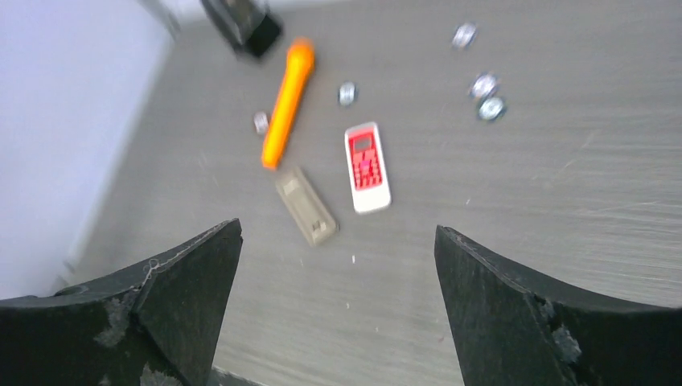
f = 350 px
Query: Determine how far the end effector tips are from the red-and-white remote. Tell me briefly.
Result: Around 338 millimeters, I'd say.
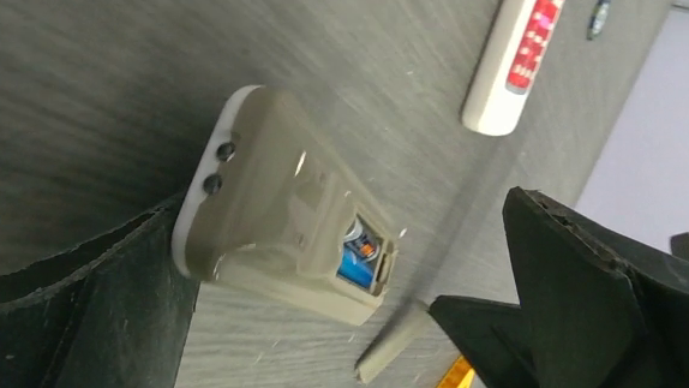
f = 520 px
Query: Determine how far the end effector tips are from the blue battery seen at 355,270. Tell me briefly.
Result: Around 33 millimeters, I'd say.
